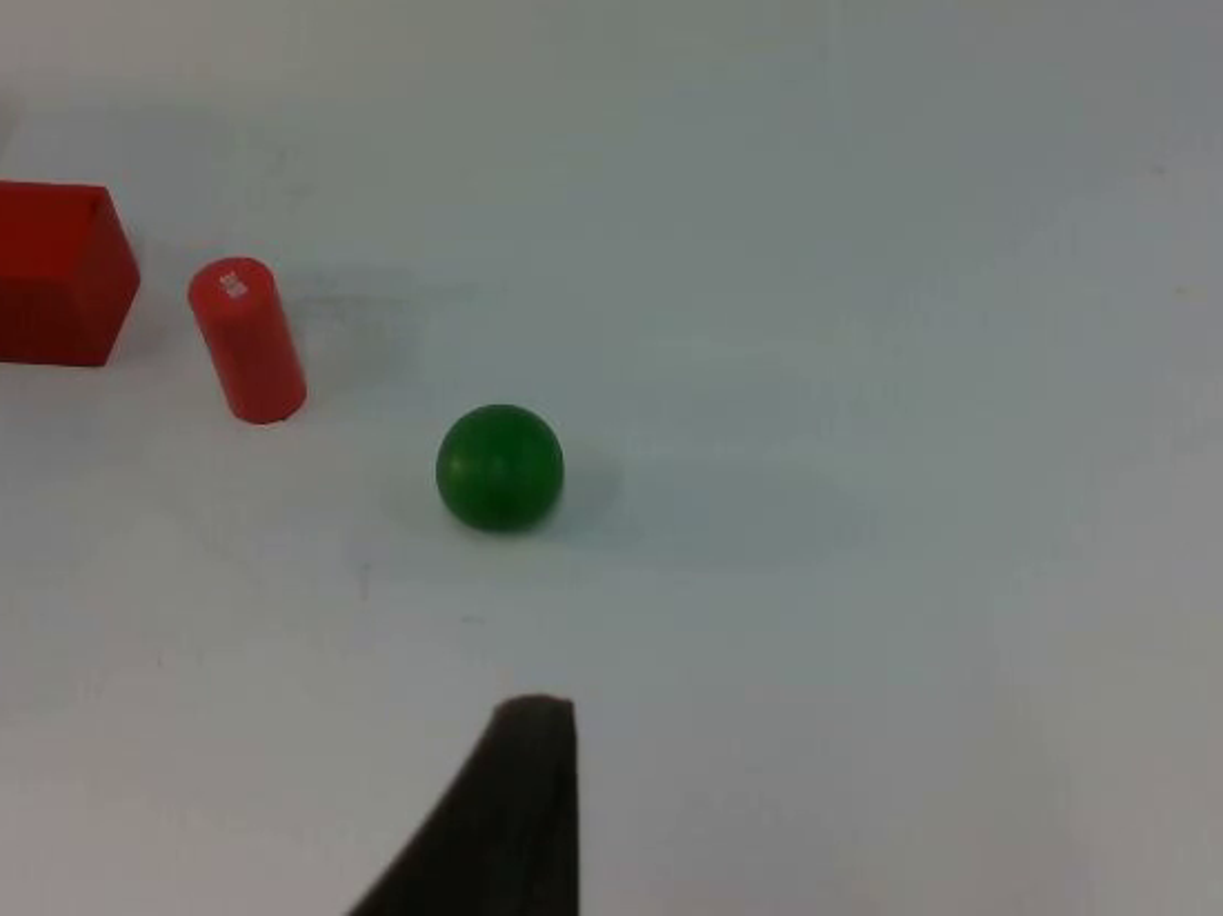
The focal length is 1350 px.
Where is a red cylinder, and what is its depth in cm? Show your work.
Pixel: (234, 303)
Edges: (212, 354), (288, 325)
Apparent span = √((288 − 212)² + (354 − 325)²) = 81 px
Physical span ≈ 2.8 cm
Depth = focal length × physical span / apparent span = 1350 × 2.8 / 81 = 46.7 cm
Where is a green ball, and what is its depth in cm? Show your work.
Pixel: (501, 459)
Edges: (436, 468), (563, 468)
Apparent span = 563 − 436 = 127 px
Physical span ≈ 4.3 cm
Depth = focal length × physical span / apparent span = 1350 × 4.3 / 127 = 45.7 cm
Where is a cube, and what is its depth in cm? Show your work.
Pixel: (38, 272)
Edges: (33, 363), (42, 186)
Apparent span = √((42 − 33)² + (363 − 186)²) = 177 px
Physical span ≈ 6.7 cm
Depth = focal length × physical span / apparent span = 1350 × 6.7 / 177 = 51.1 cm
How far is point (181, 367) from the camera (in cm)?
52.0
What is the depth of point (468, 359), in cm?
52.5
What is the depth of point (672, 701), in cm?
43.0
